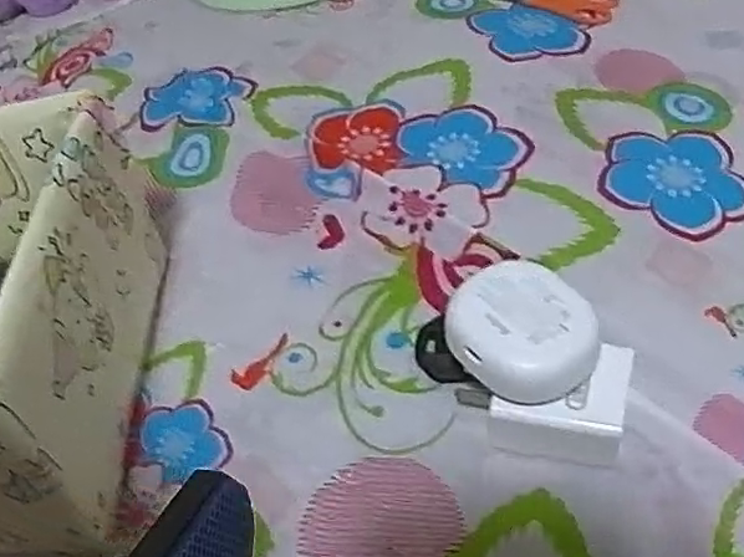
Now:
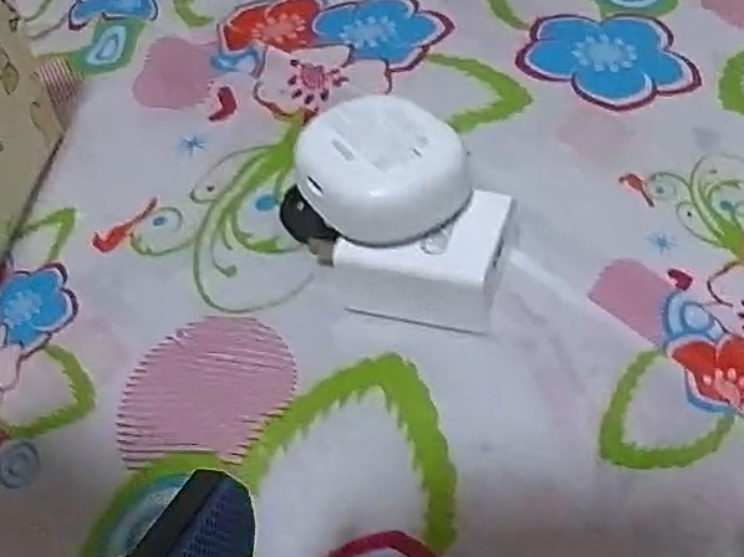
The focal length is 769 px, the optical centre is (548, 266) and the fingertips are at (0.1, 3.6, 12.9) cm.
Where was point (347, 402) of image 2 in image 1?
[512, 535]
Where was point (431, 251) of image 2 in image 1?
[574, 407]
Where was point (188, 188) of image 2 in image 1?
[316, 323]
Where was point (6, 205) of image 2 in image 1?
[136, 340]
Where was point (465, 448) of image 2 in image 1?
out of view
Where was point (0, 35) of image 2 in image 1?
[116, 178]
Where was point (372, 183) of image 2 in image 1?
[527, 356]
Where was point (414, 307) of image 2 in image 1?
[553, 446]
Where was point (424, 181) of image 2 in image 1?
[573, 355]
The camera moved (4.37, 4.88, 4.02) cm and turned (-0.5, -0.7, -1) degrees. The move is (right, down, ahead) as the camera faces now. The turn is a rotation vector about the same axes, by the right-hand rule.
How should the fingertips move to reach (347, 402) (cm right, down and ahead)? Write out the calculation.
Match in image 1: (512, 535)
Lens distortion: small
Without the rotation = (512, 535) rotated by (0.5, 0.7, 1) degrees = (517, 527)
Shift in x = 517 − 347 = 170 px
Pixels from centre = 517 − 548 = -31 px
Depth = (focal length × move right − pixels from centre × move ahead) ÷ shift = (769 × 4.37 − (-31) × 4.02) ÷ 170 = (3360.53 − (-124.62)) ÷ 170 = 3485.15 ÷ 170 = 20.5 cm
Right of the camera ≈ -5.6 cm
Down from the camera ≈ 3.7 cm
Offset = (right, down, depth) − fingertips = (-5.6, 3.7, 20.5) − (0.1, 3.6, 12.9) = (-5.7, 0.1, 7.6) cm
Would the fingertips close on that exact spot? no
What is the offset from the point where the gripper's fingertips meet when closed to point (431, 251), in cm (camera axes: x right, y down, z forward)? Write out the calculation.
Match in image 1: (574, 407)
Lens distortion: small
Without the rotation = (574, 407) rotated by (0.5, 0.7, 1) degrees = (581, 401)
Shift in x = 581 − 431 = 150 px
Pixels from centre = 581 − 548 = 33 px
Depth = (focal length × move right − pixels from centre × move ahead) ÷ shift = (769 × 4.37 − 33 × 4.02) ÷ 150 = (3360.53 − 132.66) ÷ 150 = 3227.87 ÷ 150 = 21.5 cm
Right of the camera = (x − centre x) × depth ÷ focal length = (431 − 548) × 21.5 ÷ 769 = -3.3 cm
Down from the camera = (y − centre y) × depth ÷ focal length = (251 − 266) × 21.5 ÷ 769 = -0.4 cm
Offset = (right, down, depth) − fingertips = (-3.3, -0.4, 21.5) − (0.1, 3.6, 12.9) = (-3.4, -4.0, 8.6) cm
Would the fingertips close on that exact spot? no
